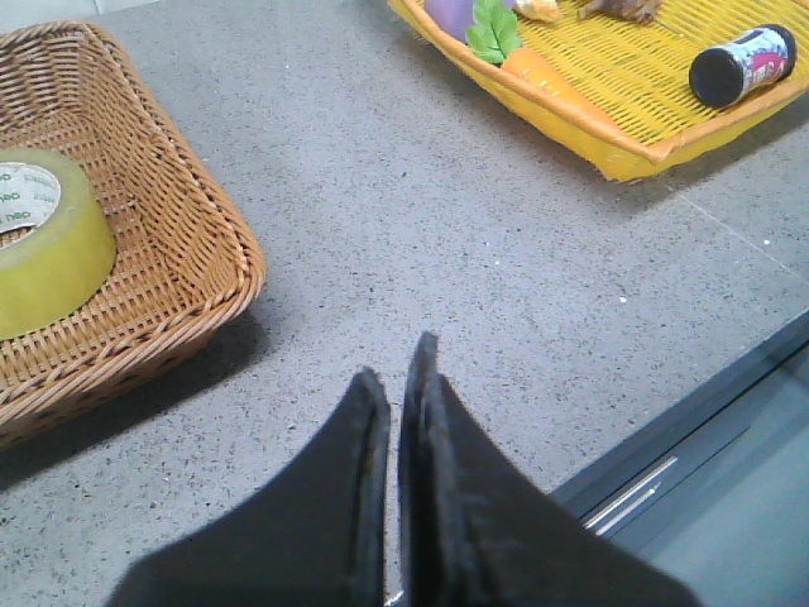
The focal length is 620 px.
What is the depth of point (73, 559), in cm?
27.9
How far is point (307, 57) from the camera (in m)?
0.584
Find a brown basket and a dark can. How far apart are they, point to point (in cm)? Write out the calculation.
Brown basket: pixel (191, 253), depth ≈ 36.1 cm
Dark can: pixel (745, 65), depth ≈ 47.4 cm
Offset across the image ≈ 40.9 cm
Depth offset = 47.4 - 36.1 = 11.3 cm
Distance = sqrt(offset across the image^2 + depth offset^2) = sqrt(40.9^2 + 11.3^2) = 42.4 cm
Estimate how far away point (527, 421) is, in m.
0.325
